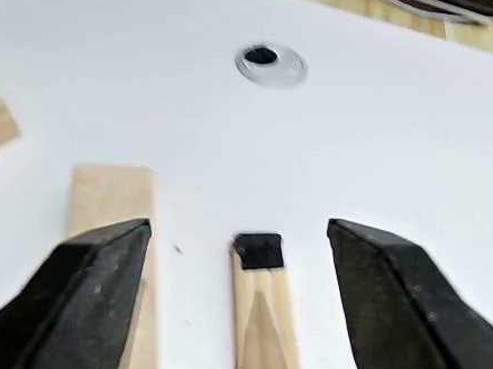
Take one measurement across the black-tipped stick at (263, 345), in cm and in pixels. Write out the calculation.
Real size ≈ 2.7 cm
Edges: (235, 348), (296, 342)
Apparent size = √((296 − 235)² + (348 − 342)²) = 61 px
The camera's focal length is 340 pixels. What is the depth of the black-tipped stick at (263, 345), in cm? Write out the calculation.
Distance from the camera = focal length × real size ÷ apparent size = 340 × 2.7 ÷ 61 = 15.0 cm
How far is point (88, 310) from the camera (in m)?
0.065
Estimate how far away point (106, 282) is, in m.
0.072
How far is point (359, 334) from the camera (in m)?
0.081
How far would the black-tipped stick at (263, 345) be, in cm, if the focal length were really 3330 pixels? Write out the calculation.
Distance from the camera = focal length × real size ÷ apparent size = 3330 × 2.7 ÷ 61 = 147.4 cm
